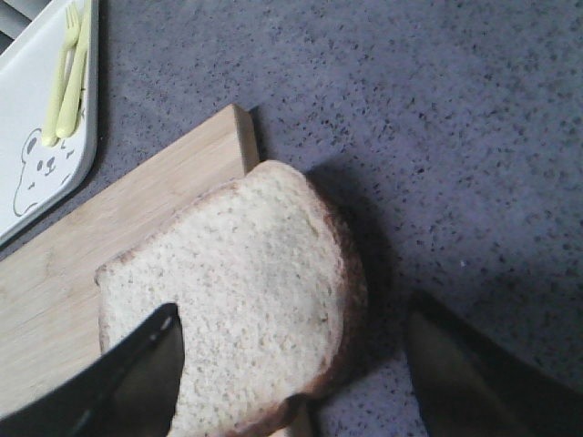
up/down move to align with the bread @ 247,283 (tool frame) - down 2 centimeters
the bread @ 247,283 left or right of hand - left
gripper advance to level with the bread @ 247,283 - 6 centimeters
